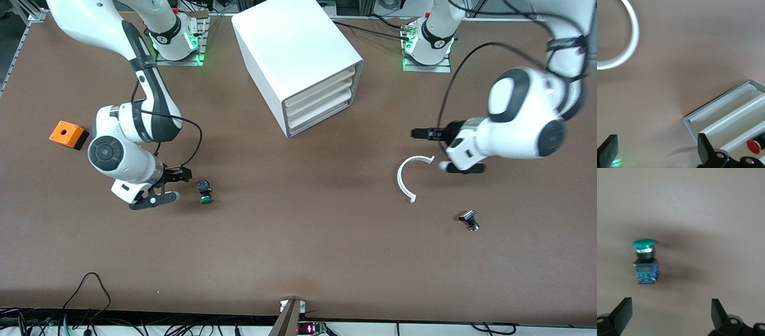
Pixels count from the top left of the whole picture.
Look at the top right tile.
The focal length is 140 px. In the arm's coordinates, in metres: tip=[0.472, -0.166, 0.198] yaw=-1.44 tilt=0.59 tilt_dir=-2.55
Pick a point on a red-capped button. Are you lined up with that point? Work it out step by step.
Red-capped button: at (758, 143)
Going straight down, the gripper lands at: (636, 64)
Offset right in the image ≈ 0.270 m
Offset up in the image ≈ -0.191 m
Image right, in the arm's axes = (cos(yaw), sin(yaw)) = (cos(-1.44), sin(-1.44)) = (0.130, -0.991)
Image up, in the arm's axes = (-sin(yaw), cos(yaw)) = (0.991, 0.130)
Move = offset right × image right + offset up × image up = 0.270 × (0.130, -0.991) + (-0.191) × (0.991, 0.130) = (-0.154, -0.292) m
New position = tip + move = (0.472, -0.166) + (-0.154, -0.292) = (0.318, -0.458) m
Distance to move = √((-0.154)² + (-0.292)²) = 0.330 m
Lined up (within 0.02 m)? 0.330 ≥ 0.02, so no
